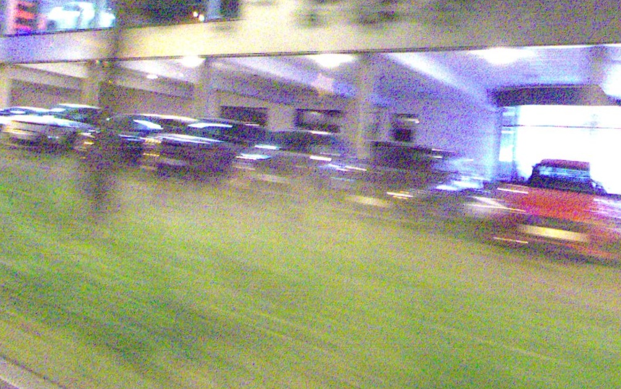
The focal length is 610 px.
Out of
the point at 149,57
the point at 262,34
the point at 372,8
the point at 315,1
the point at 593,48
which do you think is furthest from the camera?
the point at 149,57

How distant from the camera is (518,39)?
12.7m

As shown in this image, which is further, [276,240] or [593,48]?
[593,48]

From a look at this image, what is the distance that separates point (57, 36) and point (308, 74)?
9.26m

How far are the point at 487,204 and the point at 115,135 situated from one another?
41.8 feet

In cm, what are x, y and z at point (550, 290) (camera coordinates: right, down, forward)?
(272, 106, 666)

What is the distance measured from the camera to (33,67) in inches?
1095

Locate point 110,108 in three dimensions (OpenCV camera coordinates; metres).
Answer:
(-1.70, -0.73, 5.58)

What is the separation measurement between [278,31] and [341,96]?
9.49m

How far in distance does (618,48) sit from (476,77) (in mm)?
8647

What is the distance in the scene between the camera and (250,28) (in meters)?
17.8

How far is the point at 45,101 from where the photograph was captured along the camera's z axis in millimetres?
44624

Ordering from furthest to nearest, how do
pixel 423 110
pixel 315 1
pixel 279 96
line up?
pixel 279 96 → pixel 423 110 → pixel 315 1

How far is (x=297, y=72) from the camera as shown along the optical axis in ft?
75.5

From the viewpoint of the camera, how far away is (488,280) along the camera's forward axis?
6.92 m

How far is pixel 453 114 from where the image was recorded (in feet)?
93.0

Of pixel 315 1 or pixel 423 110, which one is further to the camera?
pixel 423 110

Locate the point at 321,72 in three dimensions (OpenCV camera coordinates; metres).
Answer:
(0.47, -4.49, 23.46)

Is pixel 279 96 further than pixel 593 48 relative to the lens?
Yes

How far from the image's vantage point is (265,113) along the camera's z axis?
41.0 meters

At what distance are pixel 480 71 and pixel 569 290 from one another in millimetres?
14019

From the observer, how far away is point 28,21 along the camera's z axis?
25.2 m

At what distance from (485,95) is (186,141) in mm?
14076
